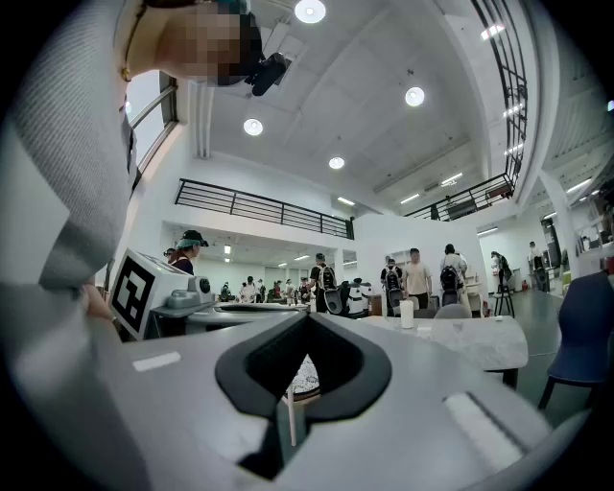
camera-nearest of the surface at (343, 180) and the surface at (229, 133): the surface at (229, 133)
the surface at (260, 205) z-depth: 4.28 m
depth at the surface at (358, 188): 7.02 m
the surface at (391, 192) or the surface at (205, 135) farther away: the surface at (391, 192)
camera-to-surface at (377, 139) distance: 4.56 m
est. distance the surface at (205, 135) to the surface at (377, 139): 5.75 m
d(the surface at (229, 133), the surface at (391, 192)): 8.37 m
